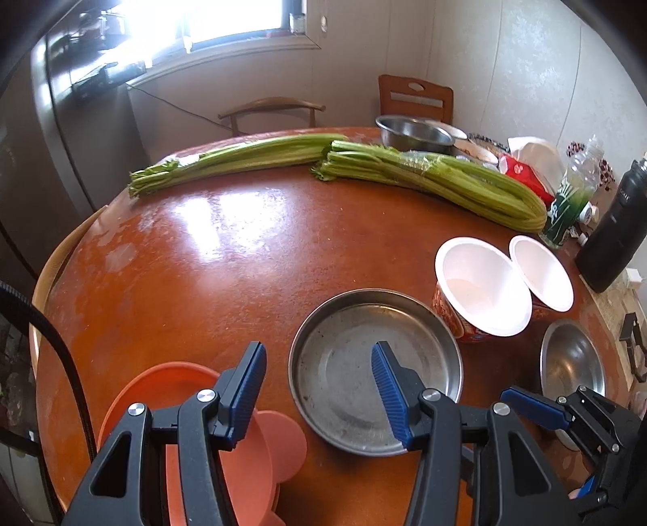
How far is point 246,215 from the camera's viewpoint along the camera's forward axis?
0.313 m

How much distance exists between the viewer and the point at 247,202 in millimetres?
330

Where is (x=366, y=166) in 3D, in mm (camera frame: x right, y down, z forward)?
(70, -182, 355)

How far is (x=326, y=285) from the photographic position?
24.5 centimetres

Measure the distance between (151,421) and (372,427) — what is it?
0.153 meters

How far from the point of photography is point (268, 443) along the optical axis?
0.126m

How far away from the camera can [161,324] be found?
211 millimetres

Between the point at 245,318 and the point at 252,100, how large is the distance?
1158 millimetres

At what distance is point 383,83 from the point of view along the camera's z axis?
2.629 feet

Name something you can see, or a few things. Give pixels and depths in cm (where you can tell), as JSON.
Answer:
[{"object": "black flask", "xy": [615, 238]}, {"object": "shallow steel plate", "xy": [343, 371], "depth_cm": 19.1}, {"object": "steel bowl", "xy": [411, 131], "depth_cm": 43.5}, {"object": "green bottle", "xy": [570, 202]}, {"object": "round red-brown table", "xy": [226, 259], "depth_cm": 26.3}]

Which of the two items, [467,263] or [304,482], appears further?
[467,263]

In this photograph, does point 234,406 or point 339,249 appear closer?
point 234,406

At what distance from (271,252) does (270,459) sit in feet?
0.681

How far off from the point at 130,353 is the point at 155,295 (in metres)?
0.072

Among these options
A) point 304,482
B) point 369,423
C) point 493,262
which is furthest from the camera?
point 493,262

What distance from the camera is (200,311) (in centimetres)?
22.3

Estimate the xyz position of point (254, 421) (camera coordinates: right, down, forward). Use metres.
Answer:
(-0.041, 0.086, 0.133)

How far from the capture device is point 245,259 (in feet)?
0.868
